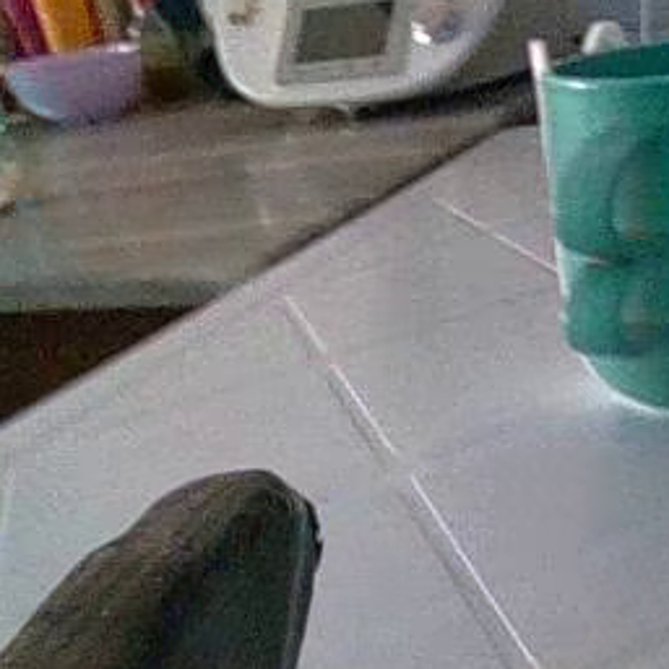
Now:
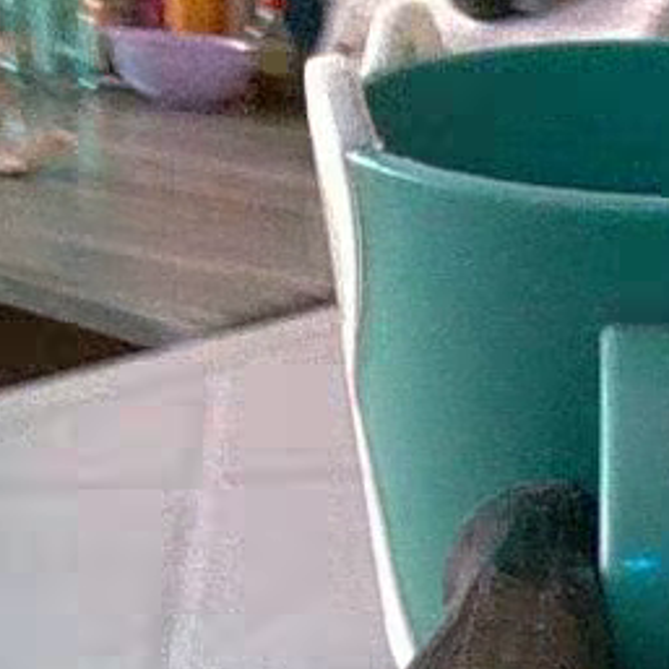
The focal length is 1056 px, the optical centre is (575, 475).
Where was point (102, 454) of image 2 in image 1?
[238, 367]
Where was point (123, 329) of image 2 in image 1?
[175, 296]
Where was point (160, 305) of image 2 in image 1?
[193, 270]
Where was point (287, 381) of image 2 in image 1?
[341, 287]
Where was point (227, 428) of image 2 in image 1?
[319, 326]
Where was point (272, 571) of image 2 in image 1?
[418, 394]
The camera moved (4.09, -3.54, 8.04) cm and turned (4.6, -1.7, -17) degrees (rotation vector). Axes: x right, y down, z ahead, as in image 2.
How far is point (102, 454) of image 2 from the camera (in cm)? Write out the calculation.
Same point in image 1: (238, 367)
Lens distortion: small
With the camera's turn undone = (238, 367) rotated by (-4.6, 1.7, 17) degrees = (307, 364)
Disparity in x = 307 − 102 = 205 px
Pixels from centre = 307 − 575 = -268 px
Depth = (focal length × move right − pixels from centre × move ahead) / disparity = (1056 × 4.09 − (-268) × 8.04) / 205 = (4319.04 − (-2154.72)) / 205 = 6473.76 / 205 = 31.6 cm
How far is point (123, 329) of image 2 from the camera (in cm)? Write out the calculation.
Same point in image 1: (175, 296)
Lens distortion: small
With the camera's turn undone = (175, 296) rotated by (-4.6, 1.7, 17) degrees = (271, 281)
Disparity in x = 271 − 123 = 148 px
Pixels from centre = 271 − 575 = -304 px
Depth = (focal length × move right − pixels from centre × move ahead) / disparity = (1056 × 4.09 − (-304) × 8.04) / 148 = (4319.04 − (-2444.16)) / 148 = 6763.2 / 148 = 45.7 cm
